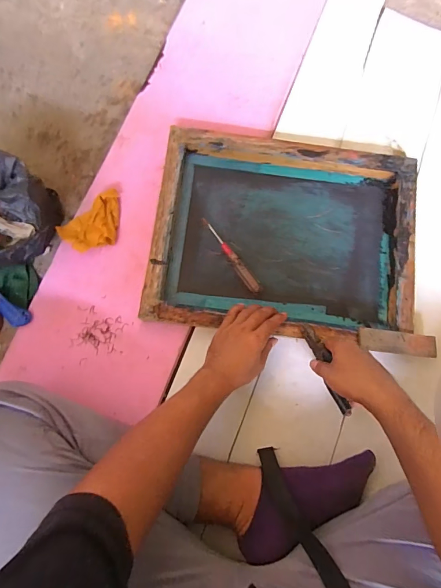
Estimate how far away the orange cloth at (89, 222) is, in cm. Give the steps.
Endpoints: (61, 240), (119, 193)
Real span ≈ 13.4 cm
Span in pixels = √((119 - 61)² + (240 - 193)²) = 75 px
Focal length ≈ 360 px
Depth = focal length × real span / span in pixels = 360 × 13.4 / 75 = 64.3 cm
